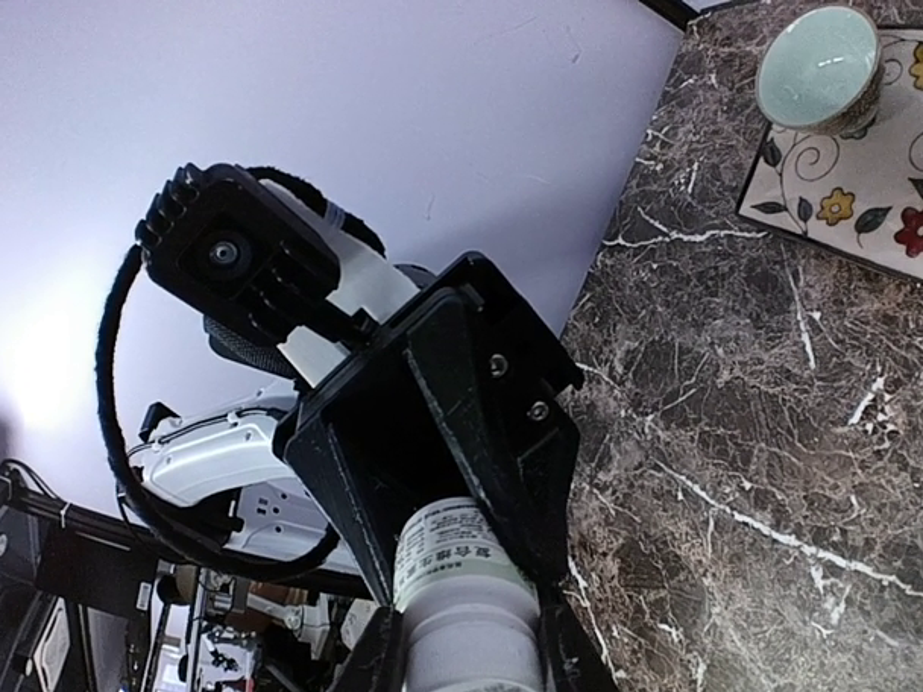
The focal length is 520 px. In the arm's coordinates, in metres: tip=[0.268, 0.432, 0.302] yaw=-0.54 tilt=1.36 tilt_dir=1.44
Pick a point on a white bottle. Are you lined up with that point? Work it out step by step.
White bottle: pixel (471, 606)
Going straight down, the gripper lands at: (473, 629)
Offset right in the picture: about 0.010 m
Offset up in the picture: about 0.003 m
Picture right, in the arm's axes = (cos(yaw), sin(yaw)) = (cos(-0.54), sin(-0.54)) = (0.858, -0.514)
Picture up, in the arm's axes = (-sin(yaw), cos(yaw)) = (0.514, 0.858)
Move = offset right * picture right + offset up * picture up = 0.010 * (0.858, -0.514) + 0.003 * (0.514, 0.858) = (0.010, -0.003) m
New position = tip + move = (0.268, 0.432) + (0.010, -0.003) = (0.278, 0.429) m
Distance to move = sqrt(0.010^2 + (-0.003)^2) = 0.010 m
Lined up (within 0.02 m)? 0.010 < 0.02, so yes
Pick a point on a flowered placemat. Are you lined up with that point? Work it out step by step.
Flowered placemat: pixel (875, 193)
Going straight down, the gripper lands at: (473, 629)
Offset right in the picture: about 0.101 m
Offset up in the picture: about 0.257 m
Picture right, in the arm's axes = (cos(yaw), sin(yaw)) = (cos(-0.54), sin(-0.54)) = (0.858, -0.514)
Picture up, in the arm's axes = (-sin(yaw), cos(yaw)) = (0.514, 0.858)
Move = offset right * picture right + offset up * picture up = 0.101 * (0.858, -0.514) + 0.257 * (0.514, 0.858) = (0.219, 0.169) m
New position = tip + move = (0.268, 0.432) + (0.219, 0.169) = (0.487, 0.601) m
Distance to move = sqrt(0.219^2 + 0.169^2) = 0.277 m
Lined up (within 0.02 m)? 0.277 >= 0.02, so no
